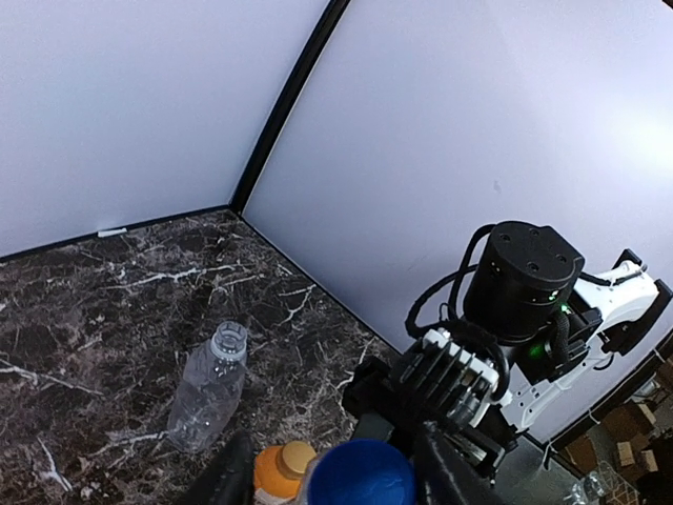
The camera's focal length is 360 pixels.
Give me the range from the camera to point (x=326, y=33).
71.8 cm
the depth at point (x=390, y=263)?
78.9 cm
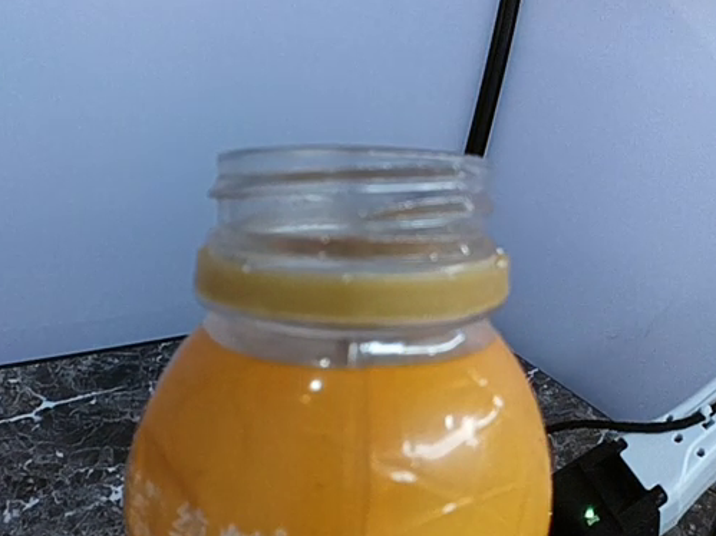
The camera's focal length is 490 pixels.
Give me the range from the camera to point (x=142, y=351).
62.9 cm
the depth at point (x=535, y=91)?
86.6 cm
